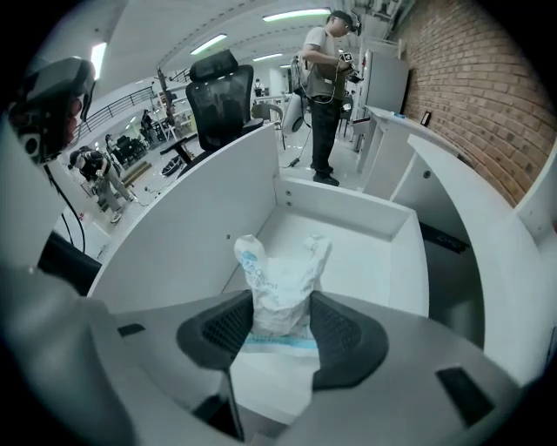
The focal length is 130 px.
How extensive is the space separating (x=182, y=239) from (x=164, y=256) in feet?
0.09

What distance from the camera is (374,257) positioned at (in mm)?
223

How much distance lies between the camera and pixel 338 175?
4.499 feet

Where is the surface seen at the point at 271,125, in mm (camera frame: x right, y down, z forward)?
(-16, -180, 206)

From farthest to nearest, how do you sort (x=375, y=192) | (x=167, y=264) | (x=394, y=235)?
1. (x=375, y=192)
2. (x=394, y=235)
3. (x=167, y=264)

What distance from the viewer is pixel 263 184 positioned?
0.25 meters

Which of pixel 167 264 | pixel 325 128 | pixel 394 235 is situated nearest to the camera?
pixel 167 264

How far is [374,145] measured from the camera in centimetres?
75.4

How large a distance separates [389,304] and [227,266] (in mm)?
286

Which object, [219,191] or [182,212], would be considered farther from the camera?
[219,191]

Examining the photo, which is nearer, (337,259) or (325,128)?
(337,259)

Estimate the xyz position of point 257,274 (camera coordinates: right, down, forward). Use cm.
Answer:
(-1.8, 4.0, 9.9)

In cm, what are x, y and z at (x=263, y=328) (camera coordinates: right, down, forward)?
(-1.4, 8.9, 9.4)

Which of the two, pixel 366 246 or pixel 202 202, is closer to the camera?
pixel 202 202

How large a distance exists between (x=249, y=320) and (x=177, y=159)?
273.0cm

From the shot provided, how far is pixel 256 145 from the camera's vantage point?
0.628 ft

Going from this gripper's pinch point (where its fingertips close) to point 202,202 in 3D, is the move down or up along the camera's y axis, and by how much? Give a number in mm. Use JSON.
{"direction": "up", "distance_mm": 79}

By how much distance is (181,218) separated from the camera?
0.12 meters

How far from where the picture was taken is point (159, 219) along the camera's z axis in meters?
0.10

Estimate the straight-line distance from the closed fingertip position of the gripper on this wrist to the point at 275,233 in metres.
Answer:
0.17

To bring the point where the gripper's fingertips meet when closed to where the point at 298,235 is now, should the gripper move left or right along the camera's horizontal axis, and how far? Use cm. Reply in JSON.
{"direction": "right", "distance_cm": 4.4}

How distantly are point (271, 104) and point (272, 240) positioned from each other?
216.4 cm

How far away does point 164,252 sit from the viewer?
0.11 m

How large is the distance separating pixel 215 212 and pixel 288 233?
0.510 feet

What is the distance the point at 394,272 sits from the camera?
0.19 meters

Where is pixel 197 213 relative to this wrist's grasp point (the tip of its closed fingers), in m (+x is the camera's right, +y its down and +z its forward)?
(-0.088, -0.066, 0.029)

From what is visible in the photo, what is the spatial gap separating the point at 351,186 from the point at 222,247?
138.3cm
